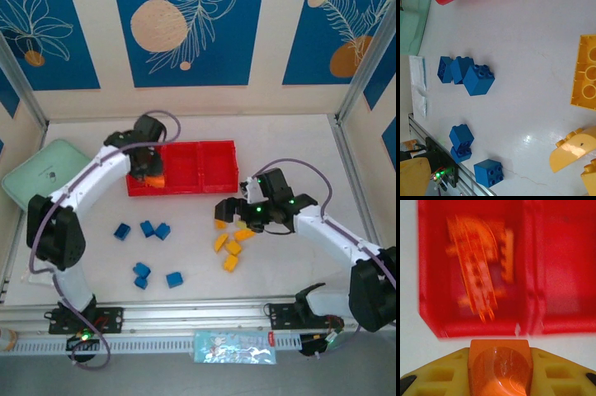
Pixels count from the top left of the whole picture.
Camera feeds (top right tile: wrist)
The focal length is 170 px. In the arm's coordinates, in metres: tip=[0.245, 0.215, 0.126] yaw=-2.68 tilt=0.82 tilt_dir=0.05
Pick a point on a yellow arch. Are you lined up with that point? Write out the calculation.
Yellow arch: pixel (579, 146)
Spot straight below the gripper: (582, 132)
Offset right in the picture ≈ 0.000 m
Offset up in the picture ≈ -0.014 m
Picture right, in the arm's axes = (cos(yaw), sin(yaw)) = (cos(-2.68), sin(-2.68)) = (-0.895, -0.445)
Picture up, in the arm's axes = (-sin(yaw), cos(yaw)) = (0.445, -0.895)
Move = offset right · picture right + offset up · picture up = 0.000 · (-0.895, -0.445) + (-0.014) · (0.445, -0.895) = (-0.006, 0.013) m
Goal = tip + move = (0.245, 0.215) + (-0.006, 0.013) = (0.239, 0.228) m
Distance to move = √((-0.006)² + 0.013²) = 0.014 m
Lined up (within 0.02 m)? 0.014 < 0.02, so yes
